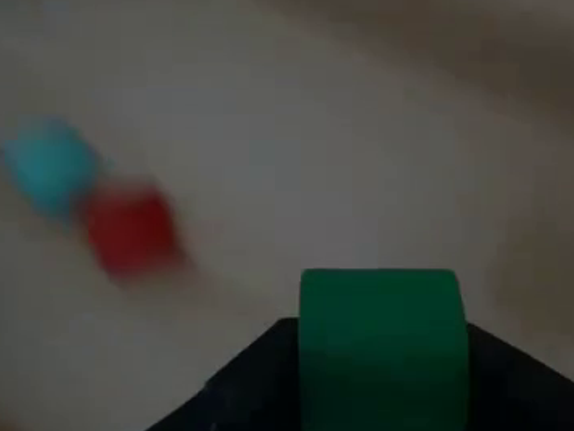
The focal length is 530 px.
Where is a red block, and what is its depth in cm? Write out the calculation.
Pixel: (127, 217)
Endpoints: (89, 239), (171, 218)
Span in pixels = √((171 − 89)² + (239 − 218)²) = 85 px
Physical span ≈ 3.4 cm
Distance = focal length × physical span / span in pixels = 530 × 3.4 / 85 = 21.2 cm
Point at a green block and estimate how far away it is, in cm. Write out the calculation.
Pixel: (381, 322)
Endpoints: (299, 360), (467, 360)
Span in pixels = 467 − 299 = 168 px
Physical span ≈ 2.9 cm
Distance = focal length × physical span / span in pixels = 530 × 2.9 / 168 = 9.1 cm
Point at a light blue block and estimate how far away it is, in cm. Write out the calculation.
Pixel: (49, 155)
Endpoints: (23, 192), (82, 140)
Span in pixels = √((82 − 23)² + (192 − 140)²) = 79 px
Physical span ≈ 3.4 cm
Distance = focal length × physical span / span in pixels = 530 × 3.4 / 79 = 22.8 cm
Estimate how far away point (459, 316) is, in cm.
9.3
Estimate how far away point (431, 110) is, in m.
0.191
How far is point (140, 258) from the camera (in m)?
0.215
